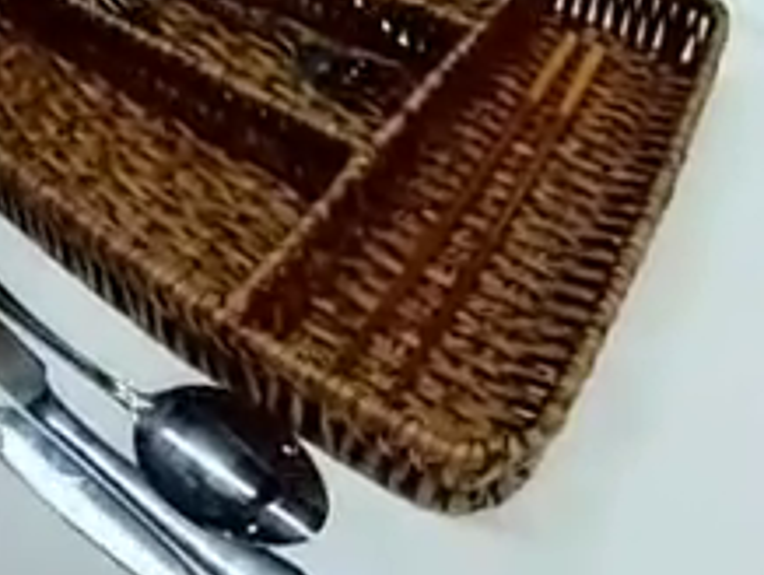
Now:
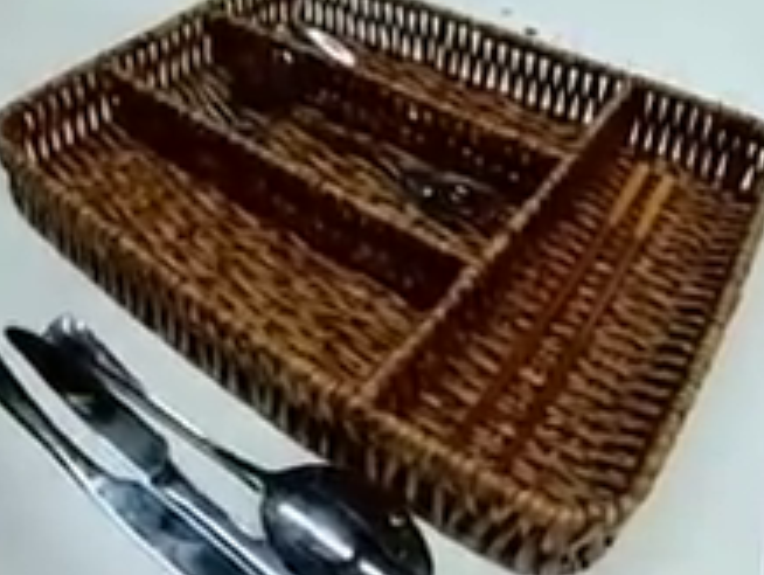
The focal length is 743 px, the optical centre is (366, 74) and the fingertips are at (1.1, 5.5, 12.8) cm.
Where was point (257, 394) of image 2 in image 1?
[132, 305]
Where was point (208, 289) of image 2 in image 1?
[85, 189]
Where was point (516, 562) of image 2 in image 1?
[419, 495]
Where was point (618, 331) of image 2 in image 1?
[538, 222]
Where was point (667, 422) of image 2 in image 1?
[588, 337]
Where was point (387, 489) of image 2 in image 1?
[272, 412]
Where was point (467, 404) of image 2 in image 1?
[366, 310]
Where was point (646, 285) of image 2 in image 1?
[572, 170]
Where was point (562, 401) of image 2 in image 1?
[474, 305]
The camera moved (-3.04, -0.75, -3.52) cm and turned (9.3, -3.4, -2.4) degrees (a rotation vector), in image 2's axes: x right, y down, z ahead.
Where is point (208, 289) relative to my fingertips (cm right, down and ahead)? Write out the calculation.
In image 1: (85, 189)
Lens distortion: too large to triangulate
Depth ≈ 33.0 cm
Right of the camera ≈ -7.4 cm
Down from the camera ≈ 10.0 cm
Offset = (right, down, depth) − fingertips = (-7.4, 10.0, 33.0) − (1.1, 5.5, 12.8) = (-8.5, 4.5, 20.2) cm
Would the fingertips close on that exact spot? no
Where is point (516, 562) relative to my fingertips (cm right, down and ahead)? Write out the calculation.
In image 1: (419, 495)
Lens distortion: too large to triangulate
Depth ≈ 21.6 cm
Right of the camera ≈ 5.3 cm
Down from the camera ≈ 17.2 cm
Offset = (right, down, depth) − fingertips = (5.3, 17.2, 21.6) − (1.1, 5.5, 12.8) = (4.2, 11.7, 8.8) cm
Would the fingertips close on that exact spot? no
